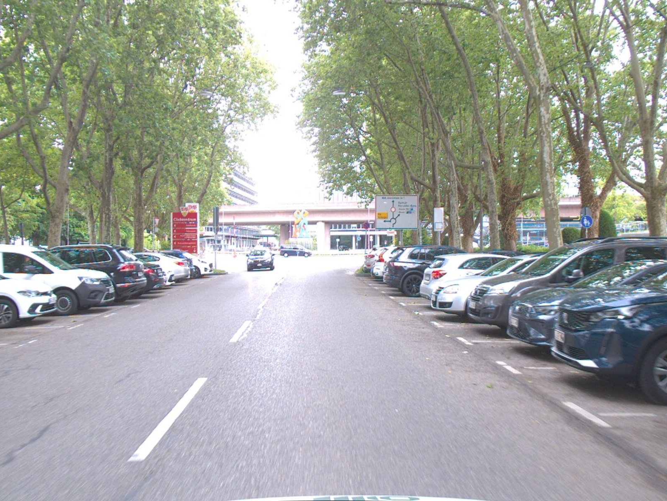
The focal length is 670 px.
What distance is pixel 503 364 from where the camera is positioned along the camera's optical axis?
921cm

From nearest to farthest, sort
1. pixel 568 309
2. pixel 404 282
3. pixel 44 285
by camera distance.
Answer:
pixel 568 309
pixel 44 285
pixel 404 282

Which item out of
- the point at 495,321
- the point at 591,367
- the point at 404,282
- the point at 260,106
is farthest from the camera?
the point at 260,106

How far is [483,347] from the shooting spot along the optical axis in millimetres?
10686

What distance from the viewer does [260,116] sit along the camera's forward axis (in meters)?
55.8

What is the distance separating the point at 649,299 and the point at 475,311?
5908 mm

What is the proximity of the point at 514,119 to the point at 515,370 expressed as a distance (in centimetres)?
4806

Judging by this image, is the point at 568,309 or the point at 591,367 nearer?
the point at 591,367

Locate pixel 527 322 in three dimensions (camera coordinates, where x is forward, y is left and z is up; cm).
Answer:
(998, -287, -101)

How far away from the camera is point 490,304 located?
12116 millimetres

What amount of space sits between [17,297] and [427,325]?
866 cm

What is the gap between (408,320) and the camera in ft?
47.8

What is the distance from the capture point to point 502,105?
50515 mm

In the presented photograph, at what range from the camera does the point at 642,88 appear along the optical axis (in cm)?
2869

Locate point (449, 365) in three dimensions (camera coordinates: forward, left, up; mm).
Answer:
(9093, -1557, -1471)

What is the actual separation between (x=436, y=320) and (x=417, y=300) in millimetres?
5747

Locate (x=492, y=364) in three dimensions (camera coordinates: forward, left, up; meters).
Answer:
(9.10, -2.15, -1.47)

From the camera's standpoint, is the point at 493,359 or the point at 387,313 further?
the point at 387,313

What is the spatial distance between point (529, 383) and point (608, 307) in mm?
1341

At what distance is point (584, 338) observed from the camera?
291 inches

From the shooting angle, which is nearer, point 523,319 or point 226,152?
point 523,319

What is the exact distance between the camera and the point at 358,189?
54.4 meters

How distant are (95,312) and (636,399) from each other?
46.0ft
